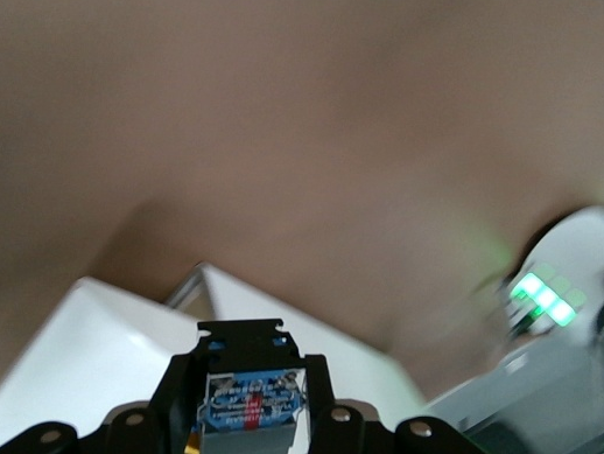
Where along the depth axis is the point at (213, 112), counting from the camera (mm)? Reply in plain English. Depth: 364 millimetres.
distance from camera to the point at (595, 100) (mm)? Reply in plain English. The camera is 509 millimetres from the point at (595, 100).
delta depth the point at (223, 295) vs the point at (185, 74) (mm)? Reply in plain English. Approximately 88 millimetres.
Which is the more faraway one, the point at (155, 47) or the point at (457, 124)? Reply in plain English. The point at (457, 124) sits farther back.
Estimate depth: the point at (55, 256). In mm, please. Reply in plain English. Somewhere near 386 millimetres.
Give the 3D distance separating the point at (457, 124) and the point at (595, 100). In mm, please. Reply in plain English. Straight line: 178 millimetres.
